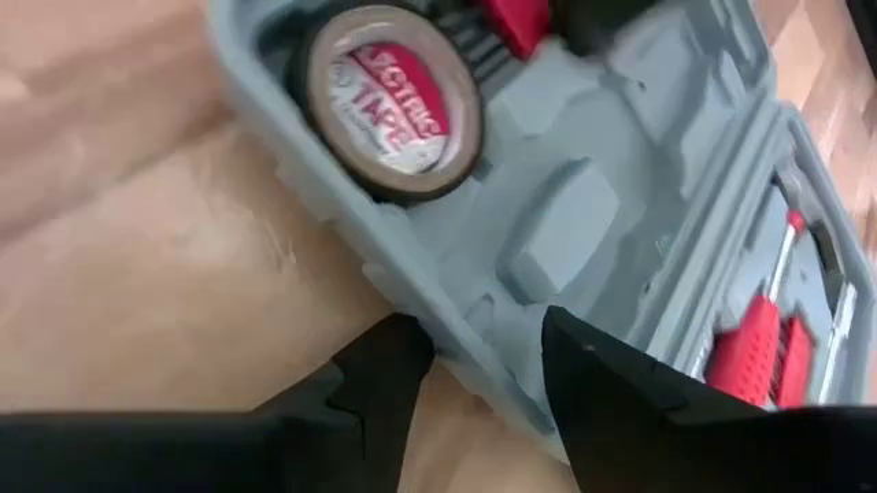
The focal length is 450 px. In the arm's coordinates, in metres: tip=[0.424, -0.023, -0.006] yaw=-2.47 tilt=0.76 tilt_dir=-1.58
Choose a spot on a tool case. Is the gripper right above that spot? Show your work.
Tool case: at (604, 218)
Going straight down, the gripper lands at: (483, 327)
Error right in the picture ≈ 0.032 m
Error up in the picture ≈ 0.029 m
Picture right, in the arm's axes = (cos(yaw), sin(yaw)) = (cos(-2.47), sin(-2.47)) = (-0.783, -0.622)
Picture up, in the arm's axes = (-sin(yaw), cos(yaw)) = (0.622, -0.783)
Move = error right * picture right + error up * picture up = 0.032 * (-0.783, -0.622) + 0.029 * (0.622, -0.783) = (-0.007, -0.043) m
Target = tip + move = (0.424, -0.023) + (-0.007, -0.043) = (0.417, -0.066) m
Length of the move = sqrt((-0.007)^2 + (-0.043)^2) = 0.044 m
Lined up (within 0.02 m)? 0.044 >= 0.02, so no
